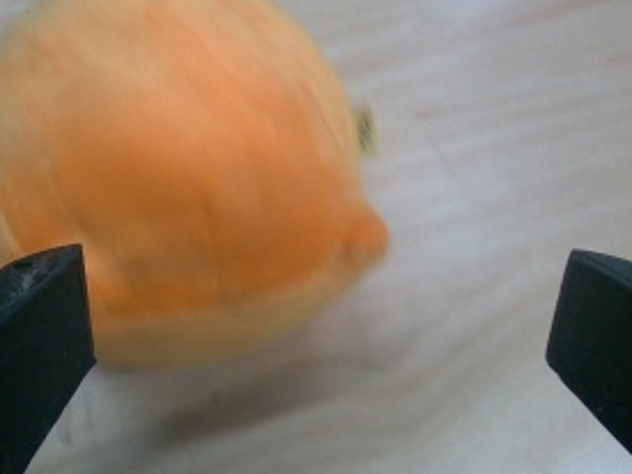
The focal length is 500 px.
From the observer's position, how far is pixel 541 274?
217 millimetres

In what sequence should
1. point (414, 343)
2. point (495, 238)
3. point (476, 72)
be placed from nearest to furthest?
point (414, 343)
point (495, 238)
point (476, 72)

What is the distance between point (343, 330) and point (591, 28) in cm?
22.9

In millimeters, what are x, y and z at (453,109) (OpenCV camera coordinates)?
(68, -64, 257)

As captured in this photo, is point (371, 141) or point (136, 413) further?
point (371, 141)

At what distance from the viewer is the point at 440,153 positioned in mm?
244

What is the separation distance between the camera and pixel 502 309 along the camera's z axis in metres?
0.208

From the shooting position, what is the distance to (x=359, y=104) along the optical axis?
0.254 m

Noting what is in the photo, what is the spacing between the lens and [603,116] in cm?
26.2

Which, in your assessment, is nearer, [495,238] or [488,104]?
[495,238]

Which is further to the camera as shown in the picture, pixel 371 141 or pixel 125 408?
pixel 371 141

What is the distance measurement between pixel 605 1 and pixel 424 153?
0.164 metres

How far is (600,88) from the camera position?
0.891ft

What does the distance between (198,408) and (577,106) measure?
0.233 metres

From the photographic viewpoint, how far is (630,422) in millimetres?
83

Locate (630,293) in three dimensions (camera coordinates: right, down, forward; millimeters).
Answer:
(49, 9, 82)

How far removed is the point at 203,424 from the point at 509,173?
17.5cm

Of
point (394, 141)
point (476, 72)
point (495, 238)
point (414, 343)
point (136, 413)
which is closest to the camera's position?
point (136, 413)

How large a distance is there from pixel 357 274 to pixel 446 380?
5.3 centimetres

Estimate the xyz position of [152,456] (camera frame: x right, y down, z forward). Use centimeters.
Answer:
(-5.8, 7.8, 17.1)

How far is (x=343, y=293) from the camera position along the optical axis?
204 mm

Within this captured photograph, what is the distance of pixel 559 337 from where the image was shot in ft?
0.321

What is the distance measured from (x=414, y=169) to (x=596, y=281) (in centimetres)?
15.5
